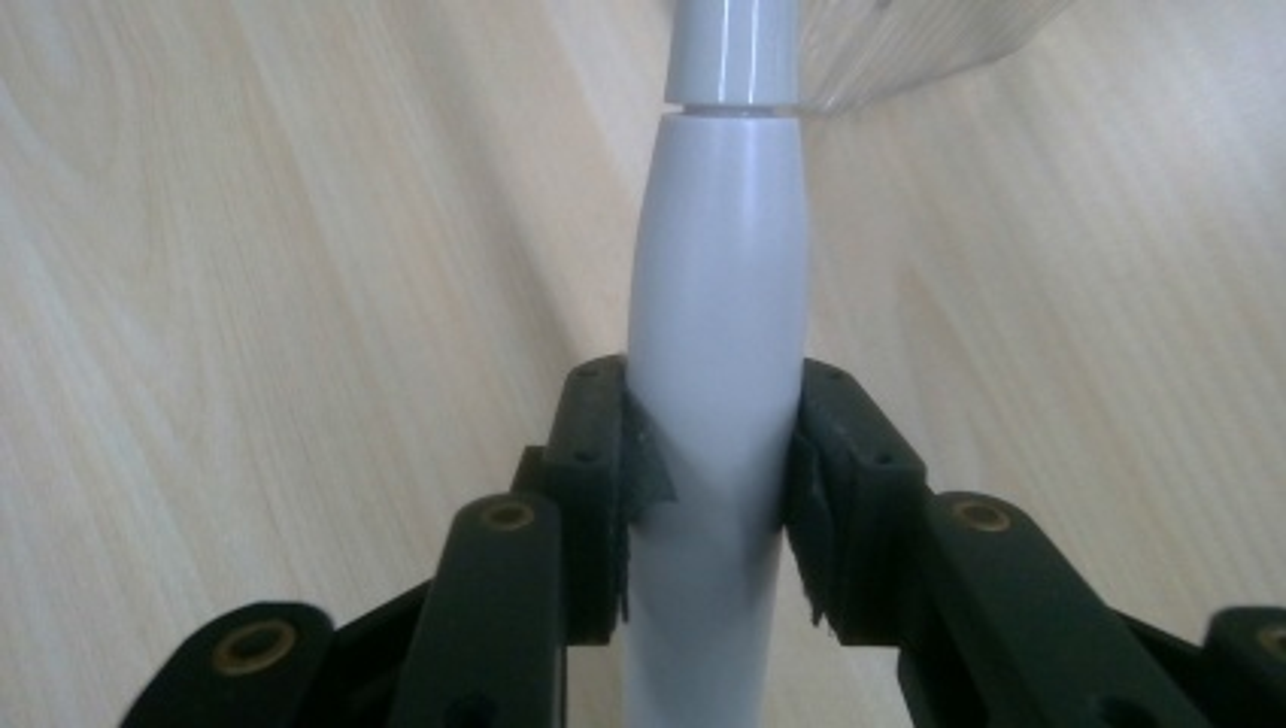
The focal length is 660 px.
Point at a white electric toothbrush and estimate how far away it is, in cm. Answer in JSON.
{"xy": [720, 256], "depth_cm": 8.1}
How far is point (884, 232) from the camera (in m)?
0.192
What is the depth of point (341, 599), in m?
0.166
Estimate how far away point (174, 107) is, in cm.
17.8
